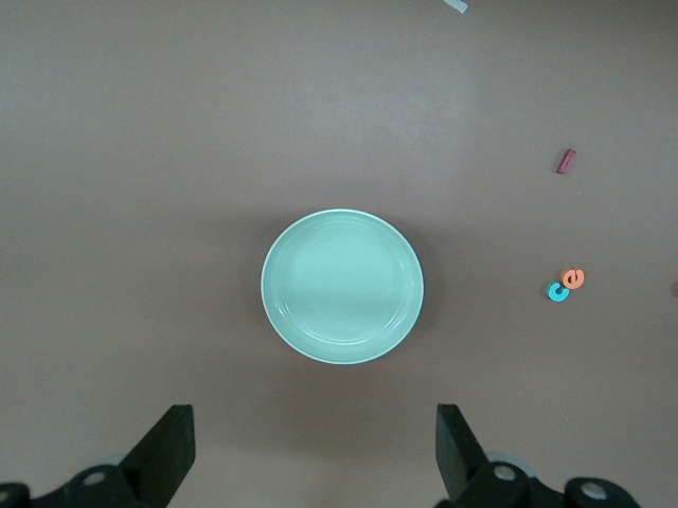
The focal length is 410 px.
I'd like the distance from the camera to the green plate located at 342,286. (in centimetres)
52.0 cm.
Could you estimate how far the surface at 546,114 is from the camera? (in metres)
0.466 m.
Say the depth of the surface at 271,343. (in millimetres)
548 mm.
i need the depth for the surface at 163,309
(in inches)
21.4 in.
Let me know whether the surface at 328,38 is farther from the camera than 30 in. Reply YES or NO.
NO.
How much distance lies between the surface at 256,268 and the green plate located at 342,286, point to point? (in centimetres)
11.2 cm.
